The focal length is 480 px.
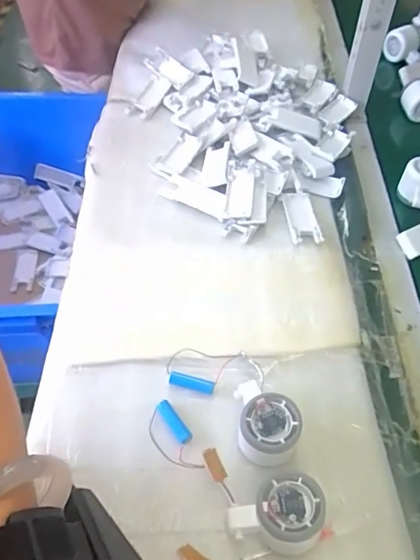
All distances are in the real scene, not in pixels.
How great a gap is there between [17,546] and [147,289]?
0.38m

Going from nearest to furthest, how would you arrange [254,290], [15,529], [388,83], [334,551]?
[15,529], [334,551], [254,290], [388,83]

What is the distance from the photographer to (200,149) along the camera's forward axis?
757mm

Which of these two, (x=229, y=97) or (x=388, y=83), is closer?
(x=229, y=97)

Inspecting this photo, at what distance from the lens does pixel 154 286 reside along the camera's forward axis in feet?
1.94

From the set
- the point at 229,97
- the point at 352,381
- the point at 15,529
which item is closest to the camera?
the point at 15,529

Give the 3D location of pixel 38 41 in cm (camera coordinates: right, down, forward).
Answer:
(-34.1, -47.2, 100.5)

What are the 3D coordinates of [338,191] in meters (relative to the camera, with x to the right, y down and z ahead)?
(0.196, -0.133, 0.725)

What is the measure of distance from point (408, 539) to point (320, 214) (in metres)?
0.44

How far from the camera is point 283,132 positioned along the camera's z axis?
784mm

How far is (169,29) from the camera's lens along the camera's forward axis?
1.03 metres

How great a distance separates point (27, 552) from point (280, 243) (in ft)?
1.63

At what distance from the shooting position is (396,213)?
2.411 ft

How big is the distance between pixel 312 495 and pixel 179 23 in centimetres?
98.0

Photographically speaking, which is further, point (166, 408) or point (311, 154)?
point (311, 154)

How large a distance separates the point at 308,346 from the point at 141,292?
21.0 centimetres

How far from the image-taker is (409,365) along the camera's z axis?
0.55 metres

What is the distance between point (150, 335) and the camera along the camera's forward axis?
545mm

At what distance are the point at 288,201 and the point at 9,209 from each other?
0.65 metres

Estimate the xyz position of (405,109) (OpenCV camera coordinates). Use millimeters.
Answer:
(373, -324, 916)

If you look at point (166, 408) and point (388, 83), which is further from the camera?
point (388, 83)

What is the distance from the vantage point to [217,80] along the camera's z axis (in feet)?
2.81

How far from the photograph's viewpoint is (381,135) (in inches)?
37.65
